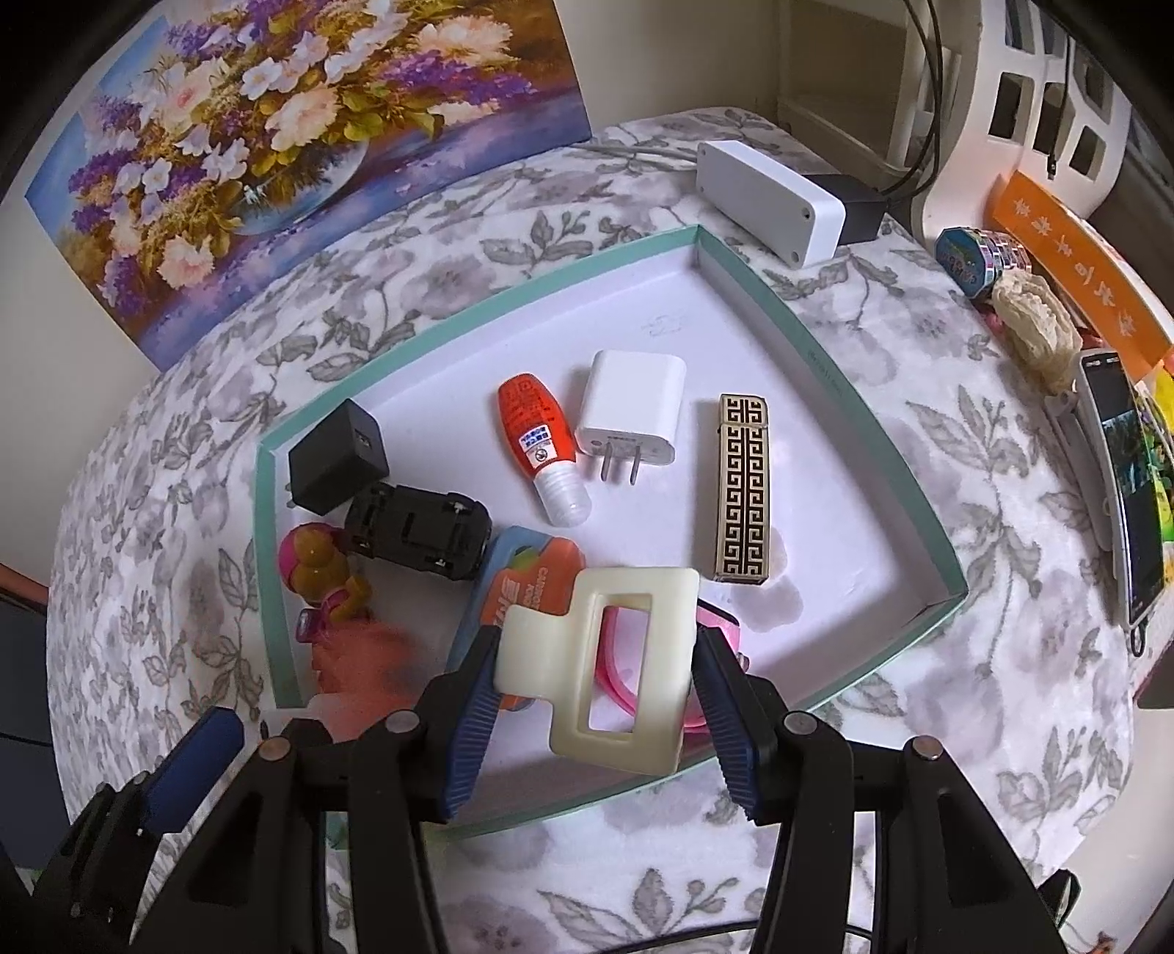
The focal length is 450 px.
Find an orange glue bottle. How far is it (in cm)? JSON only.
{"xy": [539, 440], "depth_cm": 18.8}
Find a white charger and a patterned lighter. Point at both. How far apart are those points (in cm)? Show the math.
White charger: pixel (634, 403), depth ≈ 17.9 cm
Patterned lighter: pixel (744, 484), depth ≈ 17.2 cm
Gap across the image ≈ 5.4 cm
Depth gap = 17.9 − 17.2 = 0.7 cm
Total distance = √(gap across the image² + depth gap²) = √(5.4² + 0.7²) = 5.4 cm
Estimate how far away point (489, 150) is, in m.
0.308
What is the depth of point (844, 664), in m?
0.156
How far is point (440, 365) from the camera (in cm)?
23.5
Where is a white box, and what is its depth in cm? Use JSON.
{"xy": [770, 199], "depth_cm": 20.7}
